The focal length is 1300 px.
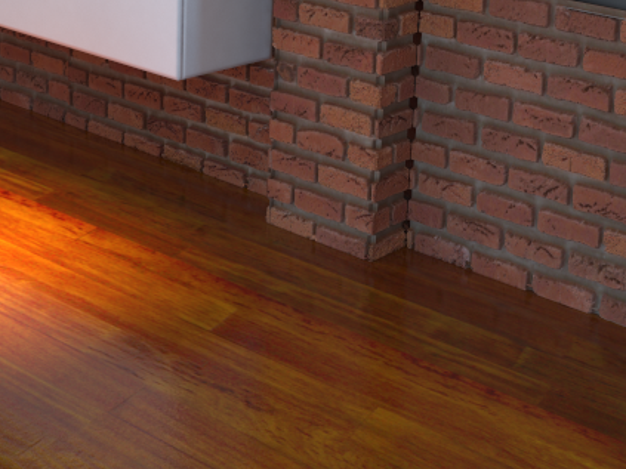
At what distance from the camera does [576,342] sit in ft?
9.32

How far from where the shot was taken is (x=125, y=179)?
3.66 m

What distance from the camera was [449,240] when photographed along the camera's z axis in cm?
320

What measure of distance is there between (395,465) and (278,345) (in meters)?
0.49

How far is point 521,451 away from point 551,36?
0.93 meters

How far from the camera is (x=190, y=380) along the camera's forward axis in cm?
264

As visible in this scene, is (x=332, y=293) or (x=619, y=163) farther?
(x=332, y=293)

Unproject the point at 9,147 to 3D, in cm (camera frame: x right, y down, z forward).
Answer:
(-89, -26, 388)

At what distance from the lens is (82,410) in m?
2.53

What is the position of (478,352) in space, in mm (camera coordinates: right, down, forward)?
(346, 242, 2782)

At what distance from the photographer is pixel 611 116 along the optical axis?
280cm

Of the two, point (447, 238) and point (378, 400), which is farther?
point (447, 238)

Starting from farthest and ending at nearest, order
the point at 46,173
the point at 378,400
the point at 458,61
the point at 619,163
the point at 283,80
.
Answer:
the point at 46,173, the point at 283,80, the point at 458,61, the point at 619,163, the point at 378,400

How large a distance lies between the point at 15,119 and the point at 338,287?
5.06ft

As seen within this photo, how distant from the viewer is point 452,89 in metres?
3.07

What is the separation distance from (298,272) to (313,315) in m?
0.23

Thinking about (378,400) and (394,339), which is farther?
(394,339)

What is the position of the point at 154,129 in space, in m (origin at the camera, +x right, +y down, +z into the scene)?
(-0.46, -0.31, 3.83)

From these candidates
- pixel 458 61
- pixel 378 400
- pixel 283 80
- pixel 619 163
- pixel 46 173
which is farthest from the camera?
pixel 46 173

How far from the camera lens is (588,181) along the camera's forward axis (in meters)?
2.89

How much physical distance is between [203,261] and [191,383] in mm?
586

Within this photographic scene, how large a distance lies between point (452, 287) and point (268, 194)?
0.57 metres

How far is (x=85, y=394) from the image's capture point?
8.47ft
